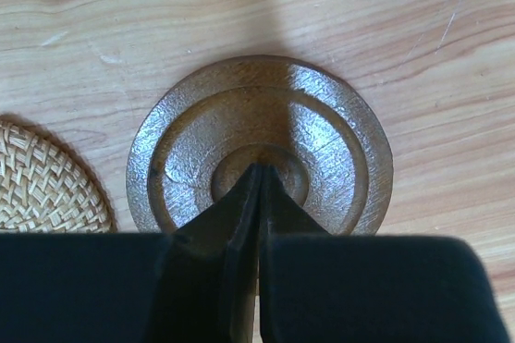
- Work out how far the gripper fingertips are from the tan woven coaster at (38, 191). Reply in plain English.
- That's about 92 mm.
